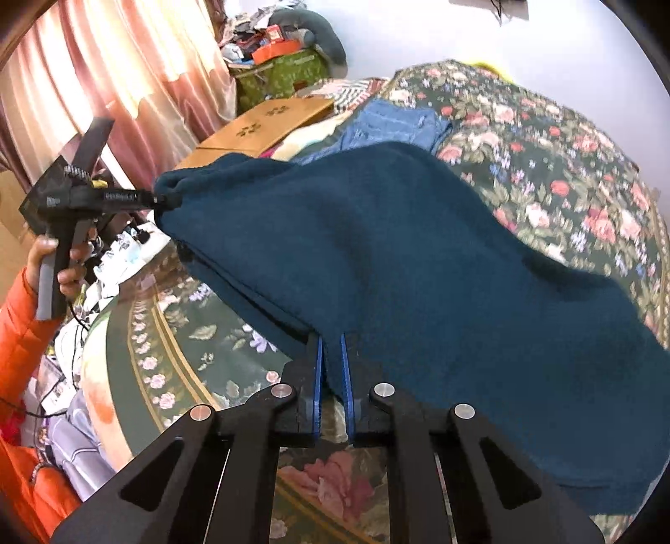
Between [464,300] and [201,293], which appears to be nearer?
[464,300]

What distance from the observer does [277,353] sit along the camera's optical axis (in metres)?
0.14

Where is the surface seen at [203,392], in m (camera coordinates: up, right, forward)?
(-0.062, -0.068, 0.120)

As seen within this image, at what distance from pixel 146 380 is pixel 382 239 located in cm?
18.5

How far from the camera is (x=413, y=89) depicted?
0.49 meters

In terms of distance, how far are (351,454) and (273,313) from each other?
9.1 centimetres

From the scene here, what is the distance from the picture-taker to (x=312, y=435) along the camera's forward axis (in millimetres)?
66

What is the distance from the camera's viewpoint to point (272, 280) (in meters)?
0.16

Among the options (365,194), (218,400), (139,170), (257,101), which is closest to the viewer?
(218,400)

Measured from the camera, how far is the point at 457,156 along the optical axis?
0.897 feet

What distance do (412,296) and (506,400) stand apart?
0.09 metres

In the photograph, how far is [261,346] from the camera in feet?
0.48

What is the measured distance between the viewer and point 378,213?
7.73 inches

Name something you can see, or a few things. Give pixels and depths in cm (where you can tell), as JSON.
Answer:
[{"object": "floral bedspread", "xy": [565, 158]}, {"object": "pants", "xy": [418, 259], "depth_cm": 16.8}]

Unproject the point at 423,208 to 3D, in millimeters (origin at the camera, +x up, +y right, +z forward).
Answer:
(60, 81, 203)

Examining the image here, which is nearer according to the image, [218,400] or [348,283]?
[218,400]

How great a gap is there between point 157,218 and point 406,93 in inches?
23.66

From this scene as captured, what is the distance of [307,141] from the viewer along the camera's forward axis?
454 millimetres
